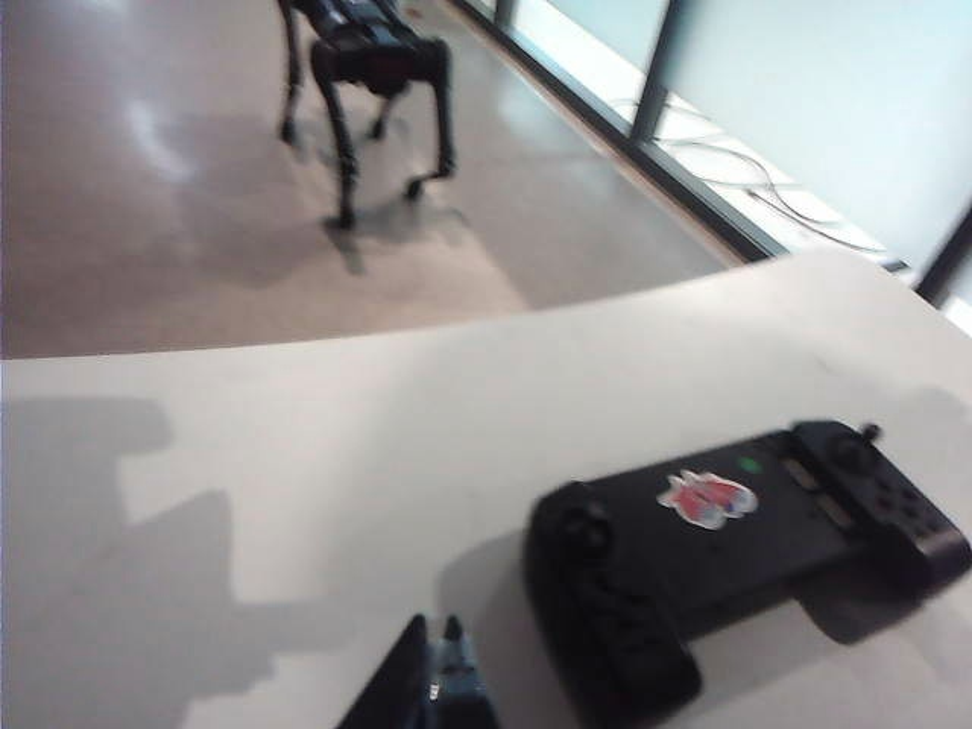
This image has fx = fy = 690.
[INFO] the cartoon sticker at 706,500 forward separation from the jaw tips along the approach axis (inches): 8.4
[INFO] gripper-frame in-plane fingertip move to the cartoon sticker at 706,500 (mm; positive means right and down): +114, +153
